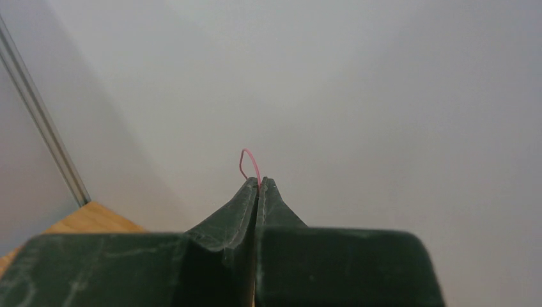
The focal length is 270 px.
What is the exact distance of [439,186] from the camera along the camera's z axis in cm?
29.6

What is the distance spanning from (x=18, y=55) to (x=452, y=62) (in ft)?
2.825

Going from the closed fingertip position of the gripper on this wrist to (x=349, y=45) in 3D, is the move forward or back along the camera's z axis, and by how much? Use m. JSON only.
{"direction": "forward", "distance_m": 0.126}

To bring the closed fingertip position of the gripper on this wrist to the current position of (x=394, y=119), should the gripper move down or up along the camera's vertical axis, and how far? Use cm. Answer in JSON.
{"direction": "up", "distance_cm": 5.2}

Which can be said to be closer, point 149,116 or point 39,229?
point 149,116

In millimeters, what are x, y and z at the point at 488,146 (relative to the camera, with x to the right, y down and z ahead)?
(208, -5, 256)

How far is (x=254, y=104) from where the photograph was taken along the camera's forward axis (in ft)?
1.208

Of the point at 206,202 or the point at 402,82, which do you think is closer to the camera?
the point at 402,82

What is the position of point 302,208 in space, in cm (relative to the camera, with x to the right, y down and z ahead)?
(5.2, 8.5, 41.4)

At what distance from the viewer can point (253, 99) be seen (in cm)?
36.4

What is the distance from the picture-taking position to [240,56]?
0.344 m

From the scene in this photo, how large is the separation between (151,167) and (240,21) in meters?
0.389

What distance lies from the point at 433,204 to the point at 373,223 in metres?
0.079

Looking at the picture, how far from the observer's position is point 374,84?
281mm

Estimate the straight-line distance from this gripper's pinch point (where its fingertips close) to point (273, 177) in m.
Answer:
0.265

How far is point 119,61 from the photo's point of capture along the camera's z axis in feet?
1.531

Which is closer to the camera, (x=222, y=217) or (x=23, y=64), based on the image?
(x=222, y=217)

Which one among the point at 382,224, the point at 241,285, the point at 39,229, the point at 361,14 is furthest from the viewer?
the point at 39,229

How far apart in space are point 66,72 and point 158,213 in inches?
14.43

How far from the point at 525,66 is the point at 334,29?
0.160 metres

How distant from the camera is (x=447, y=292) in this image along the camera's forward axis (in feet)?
1.166

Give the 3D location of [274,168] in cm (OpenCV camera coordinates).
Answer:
(0.9, 2.4, 40.4)

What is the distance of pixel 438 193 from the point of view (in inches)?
11.82

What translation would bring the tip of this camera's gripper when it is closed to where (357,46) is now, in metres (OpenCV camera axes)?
(0.095, -0.123, 0.123)

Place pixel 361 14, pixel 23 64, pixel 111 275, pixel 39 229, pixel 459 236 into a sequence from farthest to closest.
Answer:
pixel 39 229 > pixel 23 64 > pixel 459 236 > pixel 361 14 > pixel 111 275

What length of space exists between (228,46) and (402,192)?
0.277 meters

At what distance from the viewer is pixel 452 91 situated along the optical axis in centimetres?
25.0
